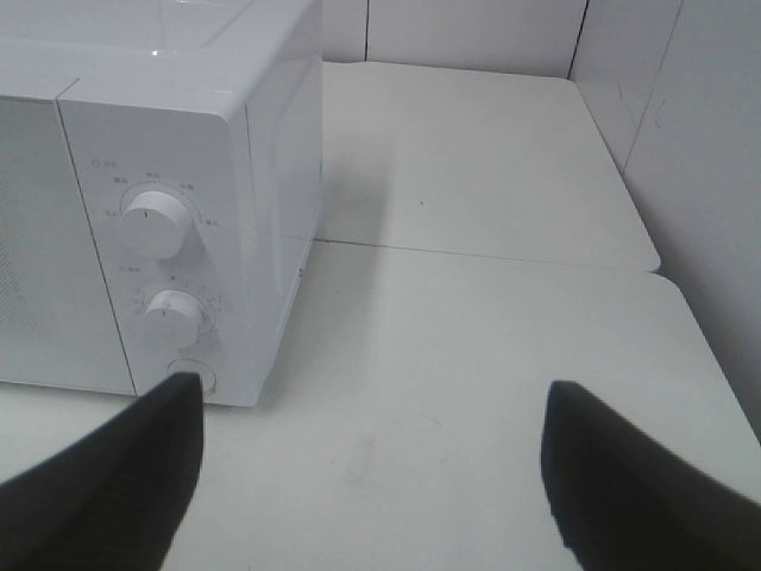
Query: The gripper tips — how far from the microwave at 162,119 in centimeters?
Result: 25.0 cm
Query: How far left or right of the fingertips is the round knob at 157,223 in centimeters?
Result: Left by 12.1 cm
Query: Compute the depth of the round knob at 157,223 in camera coordinates. [centimeters]
Result: 33.6 cm
